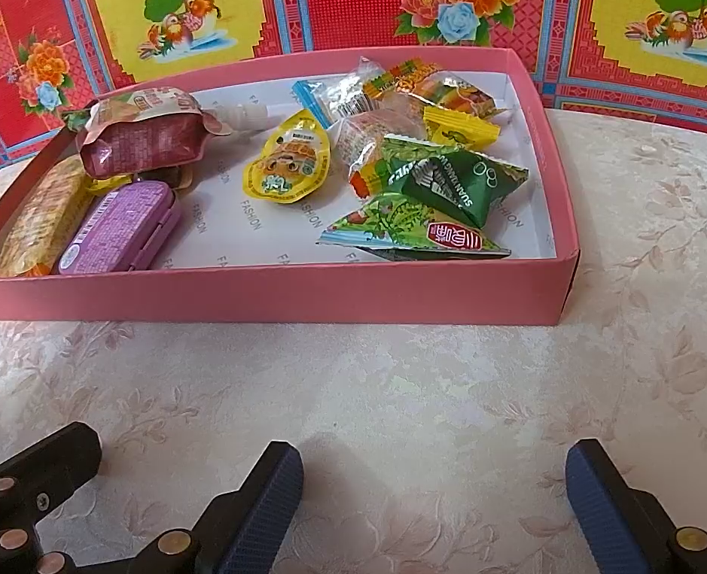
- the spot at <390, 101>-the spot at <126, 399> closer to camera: The spot at <126, 399>.
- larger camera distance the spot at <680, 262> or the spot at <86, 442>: The spot at <680, 262>.
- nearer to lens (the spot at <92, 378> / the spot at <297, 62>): The spot at <92, 378>.
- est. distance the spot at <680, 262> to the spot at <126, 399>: 213 mm.
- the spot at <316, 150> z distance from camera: 194 mm.
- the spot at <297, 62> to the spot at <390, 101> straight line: 83 mm.
